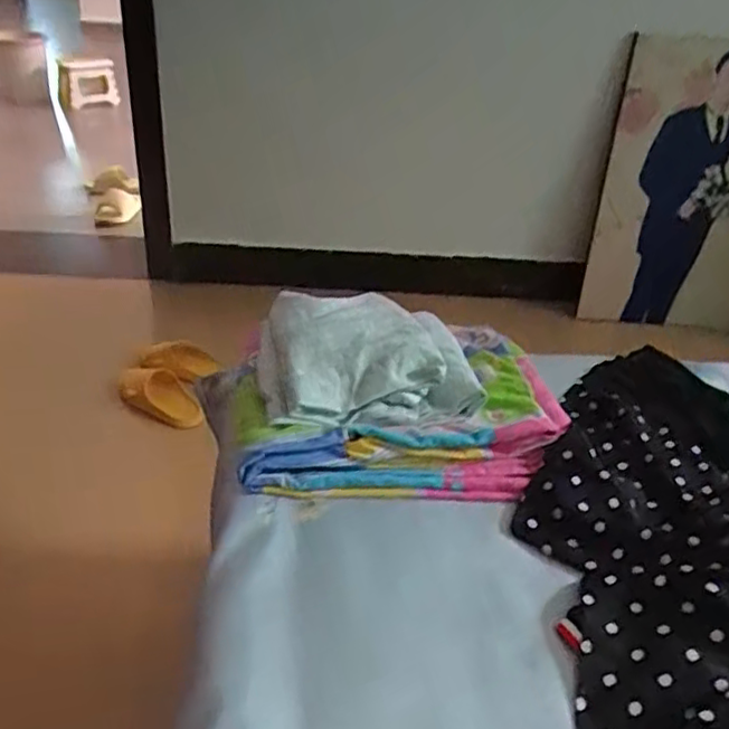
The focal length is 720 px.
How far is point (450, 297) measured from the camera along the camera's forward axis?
2188 mm

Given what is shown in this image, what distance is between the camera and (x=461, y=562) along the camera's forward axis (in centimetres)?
61.6

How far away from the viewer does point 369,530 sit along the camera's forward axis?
63.8cm

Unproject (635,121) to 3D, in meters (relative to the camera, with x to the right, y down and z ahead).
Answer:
(0.689, -0.618, 1.836)

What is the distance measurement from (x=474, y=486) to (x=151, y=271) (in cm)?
175.2

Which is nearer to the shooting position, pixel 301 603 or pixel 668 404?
pixel 301 603

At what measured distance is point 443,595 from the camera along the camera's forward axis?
585 millimetres

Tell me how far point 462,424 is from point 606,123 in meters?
1.400

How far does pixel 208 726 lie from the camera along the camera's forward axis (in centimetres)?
50.8

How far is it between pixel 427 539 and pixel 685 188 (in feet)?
5.462

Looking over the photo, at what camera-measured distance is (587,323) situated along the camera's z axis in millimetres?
2103

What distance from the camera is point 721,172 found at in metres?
1.928

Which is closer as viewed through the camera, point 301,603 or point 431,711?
point 431,711

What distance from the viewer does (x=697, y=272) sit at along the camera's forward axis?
2039 millimetres

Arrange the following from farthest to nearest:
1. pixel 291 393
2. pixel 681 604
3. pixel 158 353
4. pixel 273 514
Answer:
pixel 158 353 → pixel 291 393 → pixel 273 514 → pixel 681 604

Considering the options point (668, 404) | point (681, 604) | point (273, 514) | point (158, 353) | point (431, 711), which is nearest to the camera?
point (431, 711)

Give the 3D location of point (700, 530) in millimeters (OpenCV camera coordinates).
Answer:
(308, 152, 662)

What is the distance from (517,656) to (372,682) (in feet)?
0.365

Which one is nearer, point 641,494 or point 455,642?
point 455,642

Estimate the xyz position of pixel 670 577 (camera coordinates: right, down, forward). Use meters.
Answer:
(0.252, 0.176, 0.596)

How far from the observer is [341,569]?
2.001 ft

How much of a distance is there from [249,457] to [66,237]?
5.982ft

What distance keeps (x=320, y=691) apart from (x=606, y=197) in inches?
66.45
